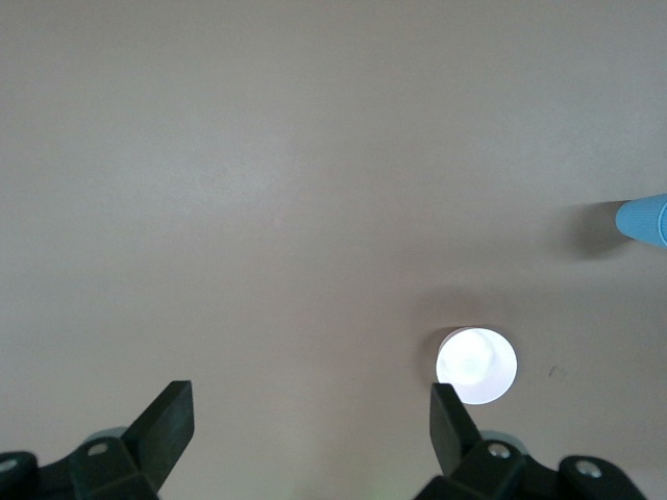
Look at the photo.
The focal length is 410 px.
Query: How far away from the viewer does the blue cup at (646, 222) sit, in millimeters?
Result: roughly 524 millimeters
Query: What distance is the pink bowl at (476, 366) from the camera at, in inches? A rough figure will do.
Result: roughly 25 inches
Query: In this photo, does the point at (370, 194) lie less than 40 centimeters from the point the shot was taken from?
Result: no
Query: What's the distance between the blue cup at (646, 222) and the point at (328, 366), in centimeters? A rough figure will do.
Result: roughly 49 centimeters
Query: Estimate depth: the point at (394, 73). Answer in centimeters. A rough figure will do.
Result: roughly 59 centimeters
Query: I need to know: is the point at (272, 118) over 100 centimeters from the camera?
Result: no
